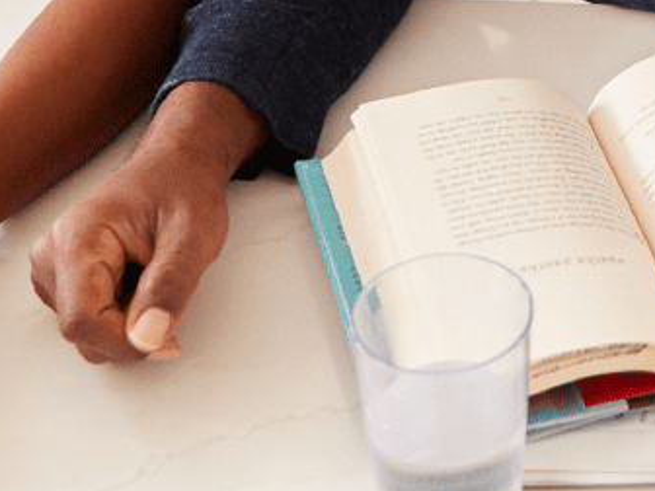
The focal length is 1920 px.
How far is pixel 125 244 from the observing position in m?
0.79

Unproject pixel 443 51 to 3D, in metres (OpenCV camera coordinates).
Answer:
(0.06, -0.10, 0.98)

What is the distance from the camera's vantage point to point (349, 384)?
748mm

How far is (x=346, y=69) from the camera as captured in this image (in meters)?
0.95

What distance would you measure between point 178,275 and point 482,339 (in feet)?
0.53

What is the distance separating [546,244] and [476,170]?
0.06 m

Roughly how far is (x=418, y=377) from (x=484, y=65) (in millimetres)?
392

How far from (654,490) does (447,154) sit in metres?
0.19

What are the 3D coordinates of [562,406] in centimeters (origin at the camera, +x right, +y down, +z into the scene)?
(8, 6, 69)

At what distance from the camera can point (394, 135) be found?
2.70 ft

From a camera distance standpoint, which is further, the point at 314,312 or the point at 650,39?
the point at 650,39

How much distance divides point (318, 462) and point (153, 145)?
21 cm

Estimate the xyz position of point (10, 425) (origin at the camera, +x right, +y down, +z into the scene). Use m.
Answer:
(-0.11, 0.06, 0.75)

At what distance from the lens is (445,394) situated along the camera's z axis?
1.98 feet

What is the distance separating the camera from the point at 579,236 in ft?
2.42

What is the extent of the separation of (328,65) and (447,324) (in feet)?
0.98

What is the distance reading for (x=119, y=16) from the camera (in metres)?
0.97

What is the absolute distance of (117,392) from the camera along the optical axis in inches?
29.8

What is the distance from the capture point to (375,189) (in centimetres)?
81
